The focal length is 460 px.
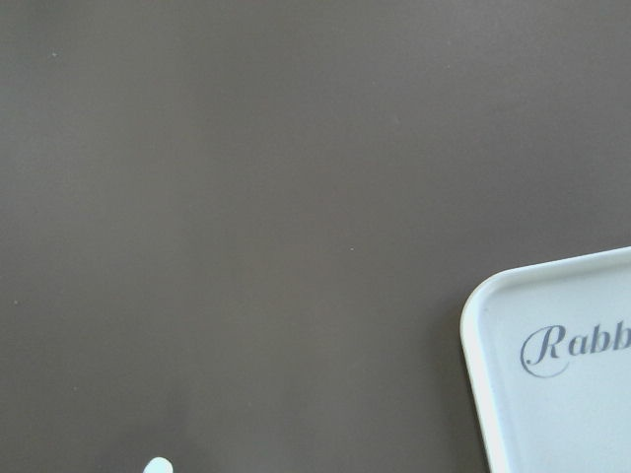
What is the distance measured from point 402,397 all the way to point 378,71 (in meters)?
0.21

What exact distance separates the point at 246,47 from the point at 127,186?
14.3cm

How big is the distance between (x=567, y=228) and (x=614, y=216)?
25mm

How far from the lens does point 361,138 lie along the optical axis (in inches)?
12.04

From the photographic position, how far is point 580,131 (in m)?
0.27

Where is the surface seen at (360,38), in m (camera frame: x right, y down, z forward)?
(0.030, -0.134, 0.312)

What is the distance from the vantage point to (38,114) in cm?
40.1

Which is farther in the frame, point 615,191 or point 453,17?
point 453,17

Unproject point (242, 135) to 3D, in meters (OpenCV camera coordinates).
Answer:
(-0.055, -0.073, 0.334)

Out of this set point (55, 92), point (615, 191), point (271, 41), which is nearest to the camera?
point (615, 191)

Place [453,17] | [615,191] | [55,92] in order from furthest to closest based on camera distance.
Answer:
[55,92] > [453,17] > [615,191]

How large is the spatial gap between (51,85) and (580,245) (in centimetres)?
43.0

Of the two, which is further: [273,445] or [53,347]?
[53,347]

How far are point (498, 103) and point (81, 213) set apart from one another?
0.33 m

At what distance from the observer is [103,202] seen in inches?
14.55

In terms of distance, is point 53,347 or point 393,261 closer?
point 393,261

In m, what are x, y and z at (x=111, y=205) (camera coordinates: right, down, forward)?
(-0.165, -0.024, 0.367)

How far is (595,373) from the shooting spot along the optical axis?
0.25m

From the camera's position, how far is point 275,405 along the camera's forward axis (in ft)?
1.01

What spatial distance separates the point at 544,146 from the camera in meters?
0.27

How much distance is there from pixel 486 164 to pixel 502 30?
0.279 feet

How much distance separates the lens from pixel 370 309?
294 mm

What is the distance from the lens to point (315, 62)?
32.1 centimetres
